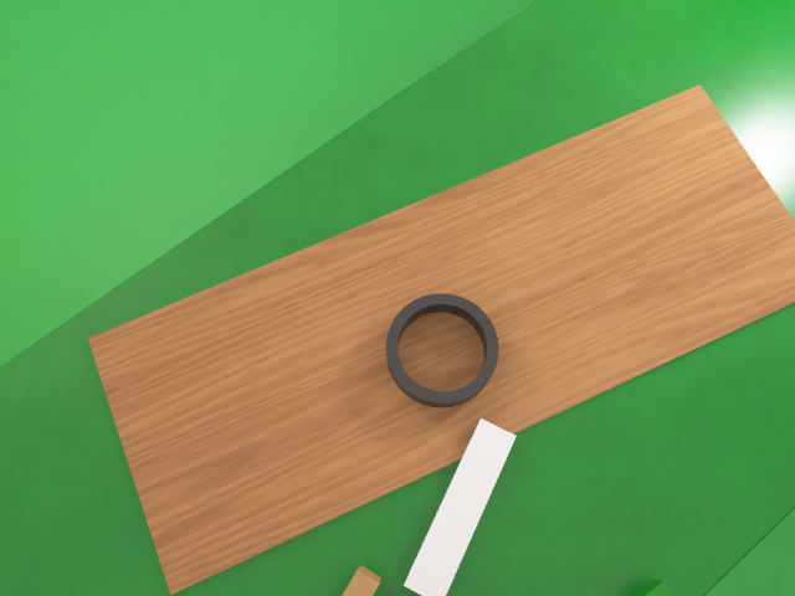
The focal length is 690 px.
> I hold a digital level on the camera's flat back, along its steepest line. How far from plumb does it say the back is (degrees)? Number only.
72
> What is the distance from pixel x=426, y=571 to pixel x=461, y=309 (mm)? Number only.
214
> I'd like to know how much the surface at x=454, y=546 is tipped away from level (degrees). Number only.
0
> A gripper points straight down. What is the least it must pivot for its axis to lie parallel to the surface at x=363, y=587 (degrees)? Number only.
90
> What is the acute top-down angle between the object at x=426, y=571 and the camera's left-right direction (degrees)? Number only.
63
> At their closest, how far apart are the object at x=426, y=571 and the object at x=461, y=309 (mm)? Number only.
19
